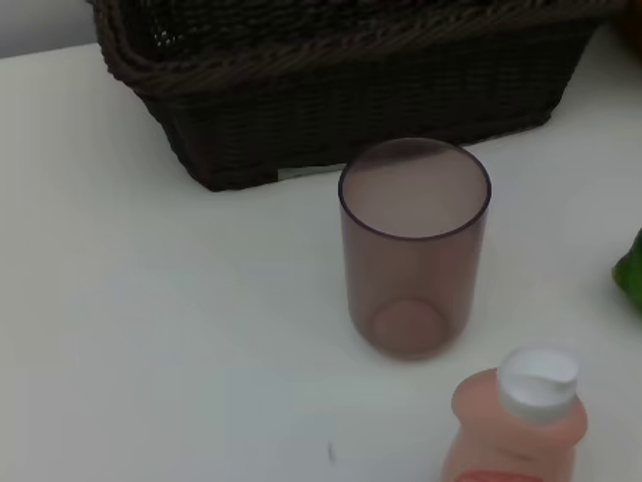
Query: Give me the width of the mauve cup, please. Give it in inches.
Result: 2.5 inches
Query: How far off is the pink bottle from whoever took this picture (inches)?
Result: 13.0 inches
Query: Quick one: the mauve cup or the dark brown basket, which is farther out from the camera?
Result: the dark brown basket
